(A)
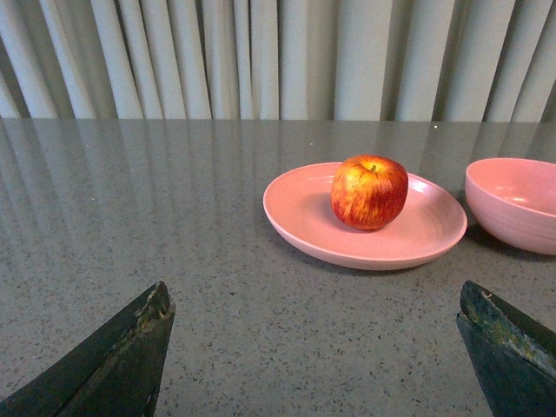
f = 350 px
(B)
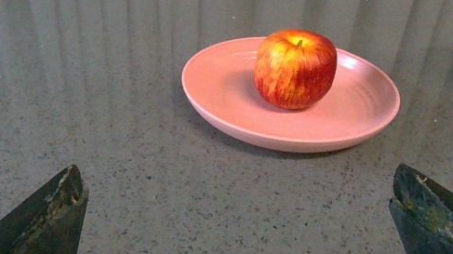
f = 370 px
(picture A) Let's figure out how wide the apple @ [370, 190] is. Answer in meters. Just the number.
0.067
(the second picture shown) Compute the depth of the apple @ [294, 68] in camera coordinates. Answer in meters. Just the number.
0.302
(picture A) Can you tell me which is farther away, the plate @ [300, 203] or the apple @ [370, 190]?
plate
